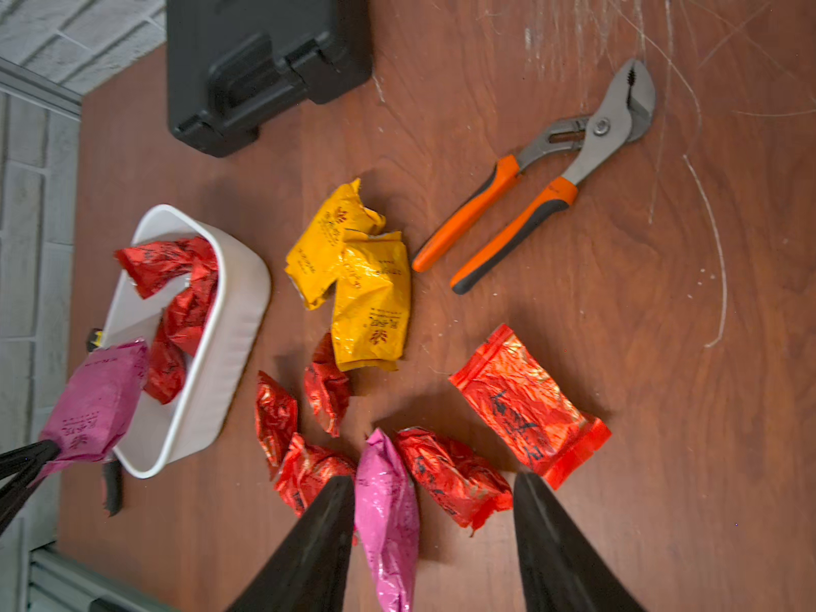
Question: Out of the red tea bag @ (515, 396) and the yellow tea bag @ (372, 307), which is closer to where the gripper's fingertips are?
Answer: The red tea bag

Question: fingertips short of the white plastic storage box @ (172, 430) after moving the gripper 9 centimeters forward? Yes or no?
Answer: Yes

Question: is the white plastic storage box @ (172, 430) on the right or left of the robot hand in this shot?
Answer: Left

Question: On the screen, which way vertically is the yellow tea bag @ (372, 307) from the white plastic storage box @ (172, 430)? Up or down?
Answer: Up

